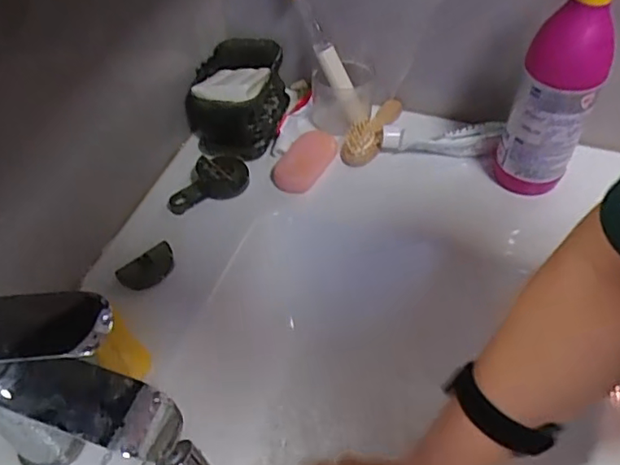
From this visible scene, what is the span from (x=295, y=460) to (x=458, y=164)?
14.44 inches

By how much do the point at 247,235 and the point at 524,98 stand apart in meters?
0.305

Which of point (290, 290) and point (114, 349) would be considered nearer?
point (114, 349)

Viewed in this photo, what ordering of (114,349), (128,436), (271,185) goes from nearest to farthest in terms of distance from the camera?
(128,436)
(114,349)
(271,185)

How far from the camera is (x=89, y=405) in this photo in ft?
1.067

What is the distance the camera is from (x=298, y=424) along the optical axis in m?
0.561

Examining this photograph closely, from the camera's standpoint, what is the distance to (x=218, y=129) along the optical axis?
642 mm

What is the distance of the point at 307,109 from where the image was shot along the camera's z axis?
0.683m

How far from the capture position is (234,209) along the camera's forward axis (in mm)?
600

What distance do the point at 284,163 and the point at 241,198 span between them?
0.067m

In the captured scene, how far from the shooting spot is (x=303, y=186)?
619 millimetres

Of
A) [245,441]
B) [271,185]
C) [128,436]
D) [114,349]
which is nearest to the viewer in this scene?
[128,436]

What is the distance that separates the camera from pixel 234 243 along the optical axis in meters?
0.580

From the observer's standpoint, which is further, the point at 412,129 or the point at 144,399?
the point at 412,129

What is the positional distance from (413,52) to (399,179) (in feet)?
0.514

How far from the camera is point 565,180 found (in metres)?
0.614

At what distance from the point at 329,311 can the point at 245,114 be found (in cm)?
25.1

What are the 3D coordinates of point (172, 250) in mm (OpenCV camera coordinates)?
(-136, 18, 555)

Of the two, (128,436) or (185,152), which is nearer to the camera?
(128,436)

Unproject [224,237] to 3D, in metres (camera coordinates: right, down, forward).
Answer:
(-0.088, 0.005, 0.582)

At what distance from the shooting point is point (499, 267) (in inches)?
21.47

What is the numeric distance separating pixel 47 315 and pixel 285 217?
1.012 feet

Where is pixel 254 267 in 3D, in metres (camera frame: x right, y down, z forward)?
(-0.057, 0.035, 0.572)
